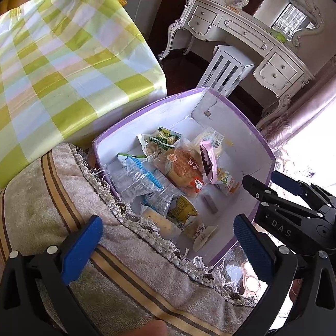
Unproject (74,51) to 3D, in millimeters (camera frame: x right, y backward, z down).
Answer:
(-200, -229, -254)

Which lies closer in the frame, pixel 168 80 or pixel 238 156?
pixel 238 156

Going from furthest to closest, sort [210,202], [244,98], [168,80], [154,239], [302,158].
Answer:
[244,98] > [168,80] > [302,158] > [210,202] > [154,239]

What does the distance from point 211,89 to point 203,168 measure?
18.8 cm

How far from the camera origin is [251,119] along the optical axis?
4.578 ft

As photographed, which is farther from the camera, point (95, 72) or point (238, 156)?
point (238, 156)

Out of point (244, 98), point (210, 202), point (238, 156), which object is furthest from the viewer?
point (244, 98)

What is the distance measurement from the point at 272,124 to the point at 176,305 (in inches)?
51.52

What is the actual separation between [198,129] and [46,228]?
1.328ft

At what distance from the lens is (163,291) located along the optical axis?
0.077 metres

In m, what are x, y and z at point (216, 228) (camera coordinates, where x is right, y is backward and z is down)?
(0.093, -0.284, 0.118)

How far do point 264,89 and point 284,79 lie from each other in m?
0.544

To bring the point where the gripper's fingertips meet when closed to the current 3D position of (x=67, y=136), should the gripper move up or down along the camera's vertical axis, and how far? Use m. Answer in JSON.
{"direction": "up", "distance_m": 0.079}

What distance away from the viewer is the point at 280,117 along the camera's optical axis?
3.044 feet

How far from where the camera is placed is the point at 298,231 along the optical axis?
0.264 ft

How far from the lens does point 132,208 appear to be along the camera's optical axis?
0.279 meters

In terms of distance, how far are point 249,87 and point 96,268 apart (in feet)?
6.068

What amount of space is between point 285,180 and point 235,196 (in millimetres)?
185

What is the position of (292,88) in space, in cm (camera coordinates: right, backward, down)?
(91.2, -78.7, -59.3)

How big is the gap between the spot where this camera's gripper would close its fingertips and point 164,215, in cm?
14.6

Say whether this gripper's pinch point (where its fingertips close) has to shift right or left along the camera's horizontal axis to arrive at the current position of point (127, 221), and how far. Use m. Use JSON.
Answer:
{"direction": "left", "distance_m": 0.035}

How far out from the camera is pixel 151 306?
67mm

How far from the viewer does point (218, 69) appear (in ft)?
3.083

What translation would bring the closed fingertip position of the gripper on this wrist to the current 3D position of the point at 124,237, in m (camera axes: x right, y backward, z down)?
(-0.032, 0.022, 0.013)

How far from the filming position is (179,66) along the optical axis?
1.413m

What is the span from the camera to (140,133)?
307mm

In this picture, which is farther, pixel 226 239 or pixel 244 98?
pixel 244 98
